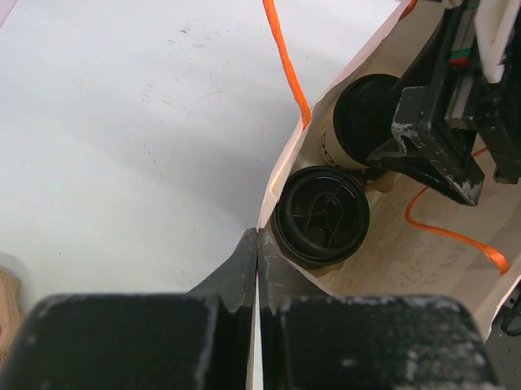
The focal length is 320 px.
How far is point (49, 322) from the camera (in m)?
0.032
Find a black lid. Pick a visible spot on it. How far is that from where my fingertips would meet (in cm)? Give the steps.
Where the fingertips would meet: pixel (259, 235), depth ≈ 14.9 cm
Black lid: pixel (321, 215), depth ≈ 27.1 cm
Forward = object depth - fingertip depth = 27.1 - 14.9 = 12.2 cm
Right of the fingertips ≈ 5.1 cm
Down from the fingertips ≈ -0.2 cm
Distance = √(forward² + right² + down²) = √(12.2² + 5.1² + (-0.2)²) = 13.2 cm
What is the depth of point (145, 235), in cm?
40.4
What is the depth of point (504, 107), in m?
0.123
